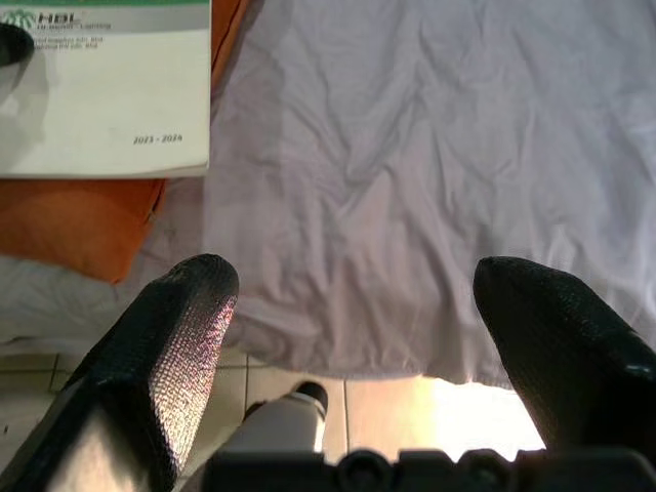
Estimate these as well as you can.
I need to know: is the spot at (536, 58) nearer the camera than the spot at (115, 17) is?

nope

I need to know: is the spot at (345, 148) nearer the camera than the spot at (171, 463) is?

nope

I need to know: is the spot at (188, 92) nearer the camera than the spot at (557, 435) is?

nope

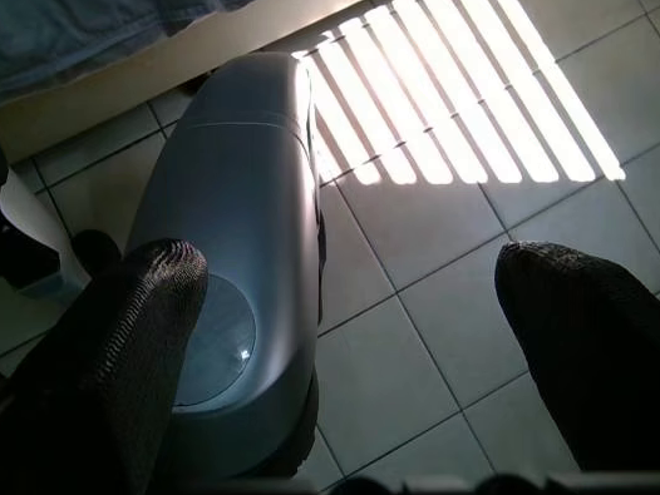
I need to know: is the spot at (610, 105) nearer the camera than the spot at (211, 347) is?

nope

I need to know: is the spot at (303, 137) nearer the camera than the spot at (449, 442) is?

yep

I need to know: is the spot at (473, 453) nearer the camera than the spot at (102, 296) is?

nope

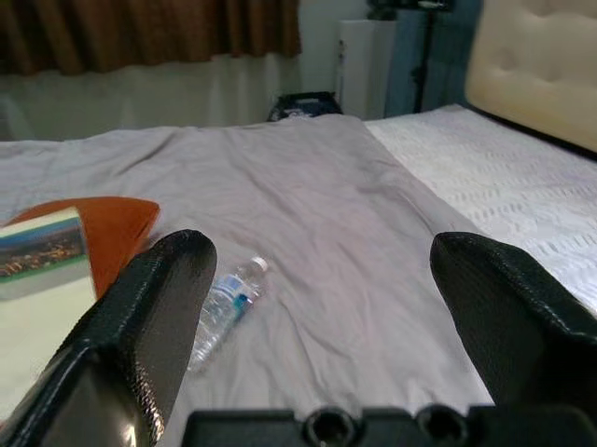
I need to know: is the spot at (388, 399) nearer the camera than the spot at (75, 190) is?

yep

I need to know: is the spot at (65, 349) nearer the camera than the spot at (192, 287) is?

yep

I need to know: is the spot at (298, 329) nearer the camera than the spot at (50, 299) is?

nope

